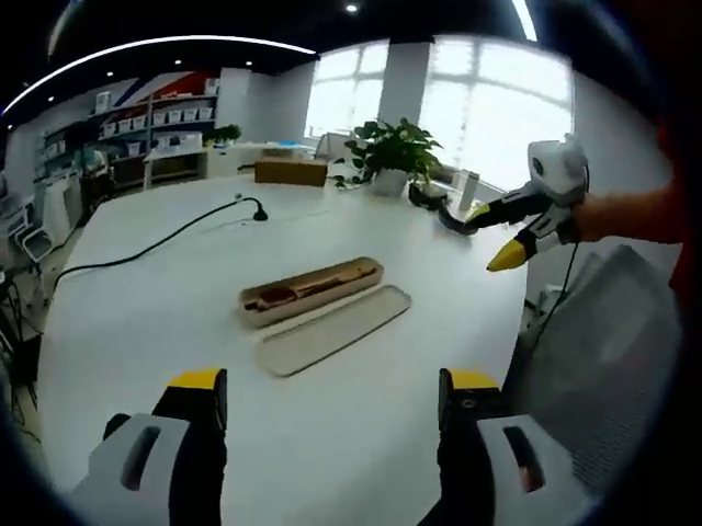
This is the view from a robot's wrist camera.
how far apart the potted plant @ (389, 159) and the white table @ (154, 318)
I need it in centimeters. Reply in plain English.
From the potted plant @ (389, 159) to the white table @ (154, 318) it is 97 centimetres.
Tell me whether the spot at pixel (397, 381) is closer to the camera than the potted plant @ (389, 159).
yes
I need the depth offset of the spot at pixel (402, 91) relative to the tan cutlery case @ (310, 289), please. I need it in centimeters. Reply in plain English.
Along the viewing axis, the spot at pixel (402, 91) lies beyond the tan cutlery case @ (310, 289) by 209 centimetres.
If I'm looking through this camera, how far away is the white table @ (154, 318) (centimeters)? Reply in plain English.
In this image, the depth of the white table @ (154, 318) is roughly 23 centimetres.
